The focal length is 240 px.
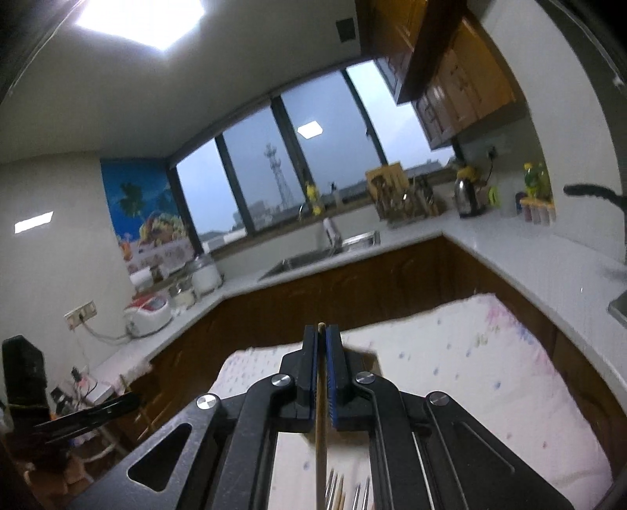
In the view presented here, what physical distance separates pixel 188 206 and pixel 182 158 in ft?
1.734

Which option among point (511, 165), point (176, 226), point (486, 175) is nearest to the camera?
point (511, 165)

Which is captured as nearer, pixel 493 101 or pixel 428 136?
pixel 493 101

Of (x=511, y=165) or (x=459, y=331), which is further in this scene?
(x=511, y=165)

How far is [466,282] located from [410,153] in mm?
1250

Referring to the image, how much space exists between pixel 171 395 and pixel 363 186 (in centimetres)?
193.7

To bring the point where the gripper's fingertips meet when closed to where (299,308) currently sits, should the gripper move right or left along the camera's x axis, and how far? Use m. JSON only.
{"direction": "left", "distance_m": 0.116}

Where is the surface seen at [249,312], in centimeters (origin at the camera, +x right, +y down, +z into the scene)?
(-45.8, 29.1, 154.7)

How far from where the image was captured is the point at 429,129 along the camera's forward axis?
1401 mm

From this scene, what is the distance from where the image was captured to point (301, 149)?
6.180 ft

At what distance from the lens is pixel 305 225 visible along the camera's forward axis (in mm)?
1885

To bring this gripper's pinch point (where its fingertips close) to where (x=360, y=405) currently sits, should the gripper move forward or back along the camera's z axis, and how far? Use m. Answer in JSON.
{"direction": "back", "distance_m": 0.062}

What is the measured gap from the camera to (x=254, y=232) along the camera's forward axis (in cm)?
213.2

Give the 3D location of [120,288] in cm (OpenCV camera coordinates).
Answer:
(-138.6, 14.1, 126.4)

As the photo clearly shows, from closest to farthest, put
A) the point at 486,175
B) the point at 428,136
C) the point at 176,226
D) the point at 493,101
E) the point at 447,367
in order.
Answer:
the point at 447,367, the point at 493,101, the point at 486,175, the point at 428,136, the point at 176,226

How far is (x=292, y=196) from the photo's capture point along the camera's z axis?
2.015 metres

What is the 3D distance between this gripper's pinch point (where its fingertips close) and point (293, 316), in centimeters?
139.1

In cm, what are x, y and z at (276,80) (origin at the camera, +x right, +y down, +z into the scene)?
(-34.9, -157.8, 156.1)

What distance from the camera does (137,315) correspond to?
1.120 m

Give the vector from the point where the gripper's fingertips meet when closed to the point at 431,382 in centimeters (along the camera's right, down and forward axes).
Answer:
(20.4, 17.1, 24.1)

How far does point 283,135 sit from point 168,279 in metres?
1.550

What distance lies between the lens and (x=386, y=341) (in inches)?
21.35

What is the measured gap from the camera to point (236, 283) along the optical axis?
1813 mm

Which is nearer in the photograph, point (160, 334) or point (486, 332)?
point (486, 332)

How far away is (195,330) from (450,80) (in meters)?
1.908

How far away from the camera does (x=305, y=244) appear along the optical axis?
192.8 centimetres

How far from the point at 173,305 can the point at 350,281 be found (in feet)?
3.971
